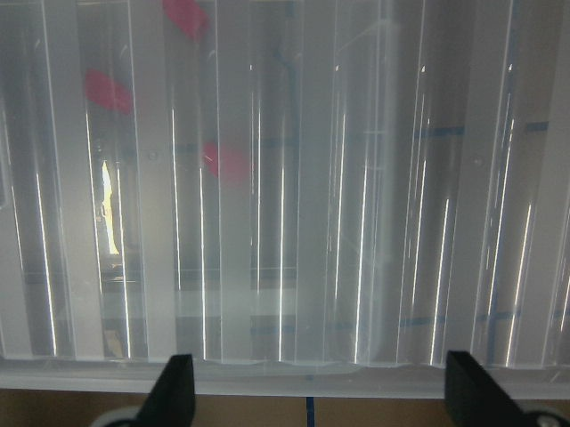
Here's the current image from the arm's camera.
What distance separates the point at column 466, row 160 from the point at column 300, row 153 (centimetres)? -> roughly 12.7 cm
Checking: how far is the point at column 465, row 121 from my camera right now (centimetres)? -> roughly 31.1 cm
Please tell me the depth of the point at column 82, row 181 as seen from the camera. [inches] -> roughly 12.3 in
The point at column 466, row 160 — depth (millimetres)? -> roughly 316 mm
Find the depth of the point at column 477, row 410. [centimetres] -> roughly 12.1 cm
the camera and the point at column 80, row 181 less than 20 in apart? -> yes
